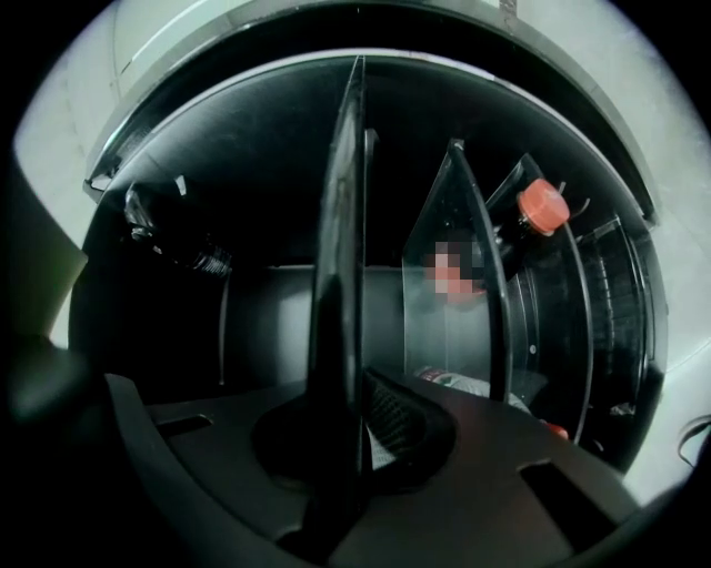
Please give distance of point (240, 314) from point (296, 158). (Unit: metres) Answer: 0.353 m
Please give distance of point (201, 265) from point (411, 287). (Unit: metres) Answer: 0.372 m
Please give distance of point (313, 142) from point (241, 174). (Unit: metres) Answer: 0.078 m
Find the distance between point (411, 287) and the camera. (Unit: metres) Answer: 0.297 m
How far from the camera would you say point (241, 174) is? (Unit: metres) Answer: 0.127 m
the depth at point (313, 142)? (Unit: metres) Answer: 0.115 m
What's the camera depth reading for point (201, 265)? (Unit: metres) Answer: 0.224 m
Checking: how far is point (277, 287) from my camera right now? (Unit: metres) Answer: 0.346 m
